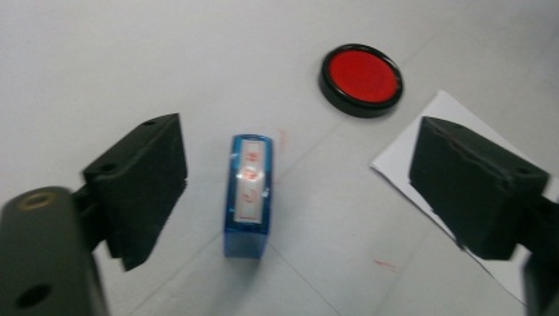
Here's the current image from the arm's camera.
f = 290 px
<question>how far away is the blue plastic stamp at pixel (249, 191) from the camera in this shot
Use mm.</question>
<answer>It's roughly 123 mm from the lens.</answer>
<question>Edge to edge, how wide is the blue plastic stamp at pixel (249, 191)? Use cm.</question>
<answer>Something like 1.9 cm.</answer>
